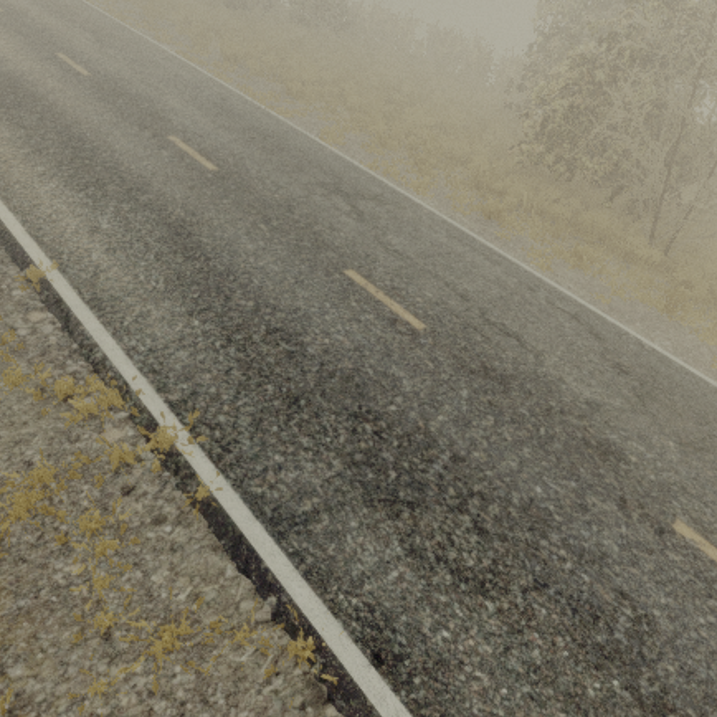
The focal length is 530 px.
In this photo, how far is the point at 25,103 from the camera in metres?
12.0

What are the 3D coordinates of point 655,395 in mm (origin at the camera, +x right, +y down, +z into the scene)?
(4372, 543, 7289)

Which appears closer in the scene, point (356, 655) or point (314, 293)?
point (356, 655)

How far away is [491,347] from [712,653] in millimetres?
4487

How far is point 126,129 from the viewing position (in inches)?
463

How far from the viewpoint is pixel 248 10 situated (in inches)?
1065

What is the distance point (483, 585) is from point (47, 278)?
21.8 feet

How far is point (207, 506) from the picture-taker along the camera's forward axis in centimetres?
510

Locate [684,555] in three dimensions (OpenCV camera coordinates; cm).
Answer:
(341, 206, 505)

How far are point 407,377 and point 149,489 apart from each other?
3166 millimetres

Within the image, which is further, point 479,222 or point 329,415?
point 479,222

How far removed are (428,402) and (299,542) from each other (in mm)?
2414

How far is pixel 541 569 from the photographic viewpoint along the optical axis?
188 inches

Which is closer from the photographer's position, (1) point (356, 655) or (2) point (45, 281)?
(1) point (356, 655)

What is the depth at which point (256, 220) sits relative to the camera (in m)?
9.50

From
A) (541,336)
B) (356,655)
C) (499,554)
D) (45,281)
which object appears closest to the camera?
(356,655)

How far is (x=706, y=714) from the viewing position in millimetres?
3867

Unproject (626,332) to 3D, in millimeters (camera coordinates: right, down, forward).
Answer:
(4693, -449, 8750)

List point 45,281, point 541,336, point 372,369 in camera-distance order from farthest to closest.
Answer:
point 541,336
point 45,281
point 372,369

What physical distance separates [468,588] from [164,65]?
17.0 metres

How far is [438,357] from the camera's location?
716 centimetres

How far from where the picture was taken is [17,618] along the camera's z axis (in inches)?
167
